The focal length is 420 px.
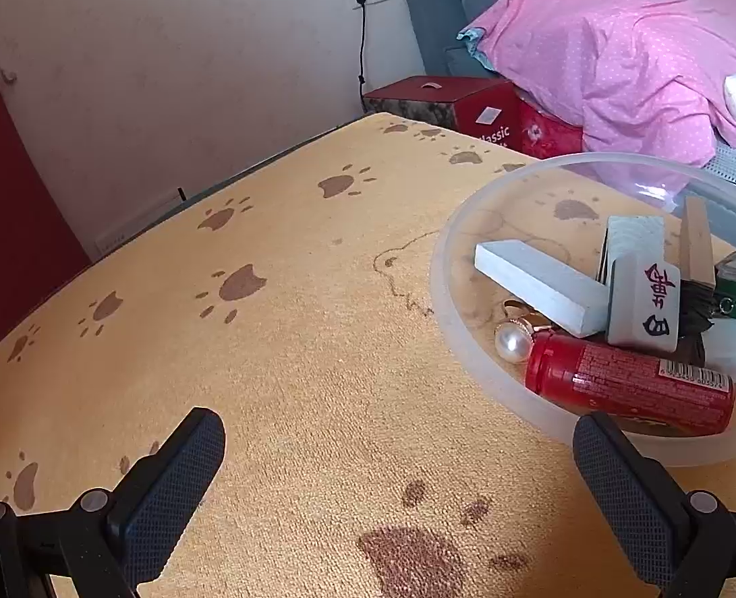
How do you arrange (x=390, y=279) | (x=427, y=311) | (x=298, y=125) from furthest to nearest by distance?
(x=298, y=125) > (x=390, y=279) > (x=427, y=311)

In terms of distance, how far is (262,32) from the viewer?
49.14 inches

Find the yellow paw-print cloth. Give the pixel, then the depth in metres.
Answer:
(289, 373), 0.228 metres

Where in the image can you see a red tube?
(626, 383)

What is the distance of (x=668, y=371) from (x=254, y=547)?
0.618ft

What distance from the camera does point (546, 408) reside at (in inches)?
5.23

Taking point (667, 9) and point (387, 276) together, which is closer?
point (387, 276)

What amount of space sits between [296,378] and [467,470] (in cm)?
10.7

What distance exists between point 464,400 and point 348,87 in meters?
1.56

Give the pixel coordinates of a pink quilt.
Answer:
(612, 42)

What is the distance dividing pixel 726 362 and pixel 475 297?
14.2 cm

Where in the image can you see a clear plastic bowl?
(464, 333)

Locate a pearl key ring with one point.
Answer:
[513, 341]

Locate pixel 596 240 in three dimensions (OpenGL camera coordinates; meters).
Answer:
(0.147, 0.038, -0.237)

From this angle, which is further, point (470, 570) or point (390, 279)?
point (390, 279)

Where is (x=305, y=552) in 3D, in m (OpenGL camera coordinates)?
(-0.028, -0.107, -0.151)

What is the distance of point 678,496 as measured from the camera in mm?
58

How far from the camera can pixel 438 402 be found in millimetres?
190

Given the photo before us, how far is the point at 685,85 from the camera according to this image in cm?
68.0

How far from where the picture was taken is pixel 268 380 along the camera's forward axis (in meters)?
0.23

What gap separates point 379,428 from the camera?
188 millimetres

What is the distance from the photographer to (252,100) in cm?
136.3

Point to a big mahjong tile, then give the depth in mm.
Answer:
(646, 299), 140 mm
